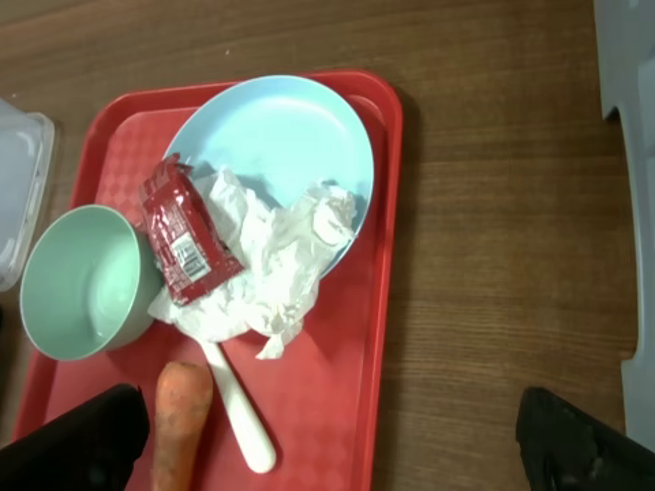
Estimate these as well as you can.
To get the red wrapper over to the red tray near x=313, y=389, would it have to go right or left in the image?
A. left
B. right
B.

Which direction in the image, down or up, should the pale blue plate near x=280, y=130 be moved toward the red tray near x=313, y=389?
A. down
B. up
A.

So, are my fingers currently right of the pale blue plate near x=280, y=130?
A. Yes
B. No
A.

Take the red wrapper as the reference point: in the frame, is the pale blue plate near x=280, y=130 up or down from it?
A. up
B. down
A.

